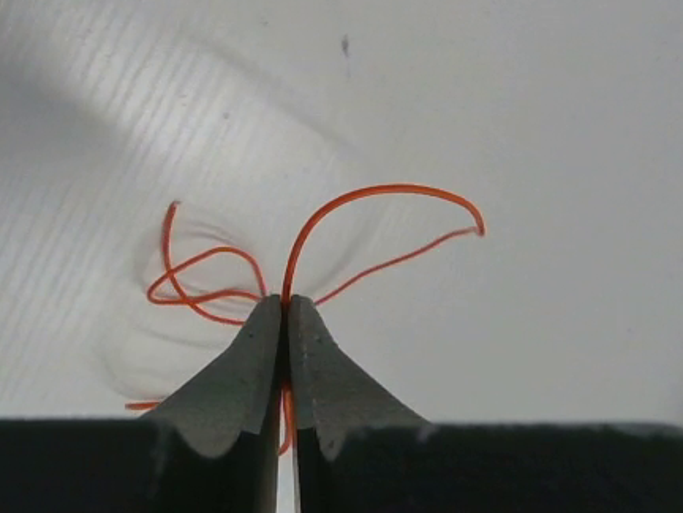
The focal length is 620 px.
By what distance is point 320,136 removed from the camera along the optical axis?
23.1 cm

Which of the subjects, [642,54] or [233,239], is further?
[642,54]

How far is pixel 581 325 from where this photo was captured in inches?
14.96

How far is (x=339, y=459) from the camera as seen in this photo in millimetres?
36

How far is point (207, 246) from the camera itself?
225mm

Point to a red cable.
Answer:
(383, 192)

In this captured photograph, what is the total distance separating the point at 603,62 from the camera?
0.968ft

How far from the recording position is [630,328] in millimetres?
412

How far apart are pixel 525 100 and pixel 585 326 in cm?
16.6

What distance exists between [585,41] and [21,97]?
0.238 m

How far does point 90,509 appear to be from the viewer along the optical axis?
2.9cm

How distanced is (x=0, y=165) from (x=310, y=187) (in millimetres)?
110

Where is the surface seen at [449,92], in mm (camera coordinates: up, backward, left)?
(67, -255, -43)

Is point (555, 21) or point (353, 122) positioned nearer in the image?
point (353, 122)

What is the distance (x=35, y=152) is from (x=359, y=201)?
12.5cm

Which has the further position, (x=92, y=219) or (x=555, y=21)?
(x=555, y=21)

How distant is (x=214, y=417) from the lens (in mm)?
76

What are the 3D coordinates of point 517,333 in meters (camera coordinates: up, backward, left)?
(-0.043, -0.350, -0.095)
